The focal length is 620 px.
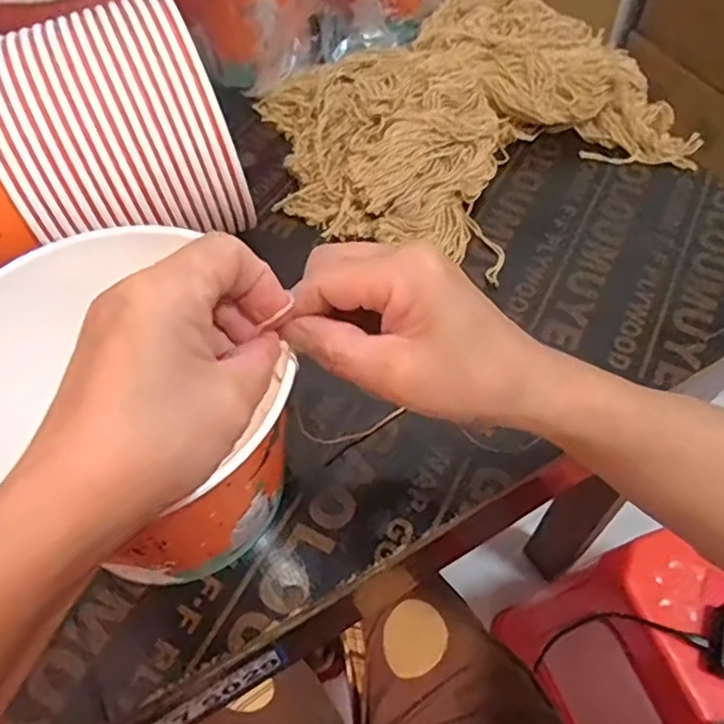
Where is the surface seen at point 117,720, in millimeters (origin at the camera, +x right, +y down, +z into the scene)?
(-126, 185, 320)

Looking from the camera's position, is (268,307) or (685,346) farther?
(685,346)

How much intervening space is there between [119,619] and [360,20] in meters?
0.60

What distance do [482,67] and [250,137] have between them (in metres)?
0.22

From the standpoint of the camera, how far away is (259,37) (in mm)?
571

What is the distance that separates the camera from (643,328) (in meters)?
0.46

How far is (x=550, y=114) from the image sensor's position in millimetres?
559

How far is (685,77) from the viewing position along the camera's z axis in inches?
48.76

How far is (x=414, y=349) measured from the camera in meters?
0.25

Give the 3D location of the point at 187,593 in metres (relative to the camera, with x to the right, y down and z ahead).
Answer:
(-0.100, 0.132, 0.353)

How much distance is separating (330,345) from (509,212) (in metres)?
0.33

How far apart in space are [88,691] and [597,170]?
55.1 cm

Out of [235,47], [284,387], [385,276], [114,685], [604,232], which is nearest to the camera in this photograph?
[385,276]

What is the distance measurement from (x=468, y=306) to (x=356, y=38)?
516 mm

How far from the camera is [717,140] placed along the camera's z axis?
4.256 feet

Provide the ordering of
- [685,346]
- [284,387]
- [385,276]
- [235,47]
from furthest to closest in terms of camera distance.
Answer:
[235,47] > [685,346] > [284,387] > [385,276]

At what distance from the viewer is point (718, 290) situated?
478 millimetres

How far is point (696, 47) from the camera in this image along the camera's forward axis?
1165 millimetres

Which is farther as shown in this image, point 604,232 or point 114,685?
point 604,232

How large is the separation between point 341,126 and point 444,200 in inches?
4.28

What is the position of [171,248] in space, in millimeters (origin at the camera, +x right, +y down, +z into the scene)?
(-101, -60, 329)

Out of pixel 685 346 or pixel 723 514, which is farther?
pixel 685 346

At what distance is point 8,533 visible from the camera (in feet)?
0.61
